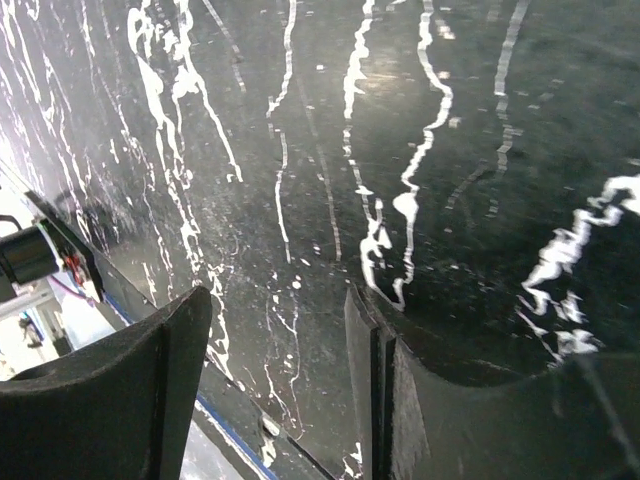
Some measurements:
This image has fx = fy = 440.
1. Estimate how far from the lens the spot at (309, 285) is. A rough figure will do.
around 0.17 m
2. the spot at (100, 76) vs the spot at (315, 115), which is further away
the spot at (100, 76)
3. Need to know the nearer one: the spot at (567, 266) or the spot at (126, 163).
the spot at (567, 266)
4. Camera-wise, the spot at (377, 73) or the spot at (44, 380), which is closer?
the spot at (44, 380)
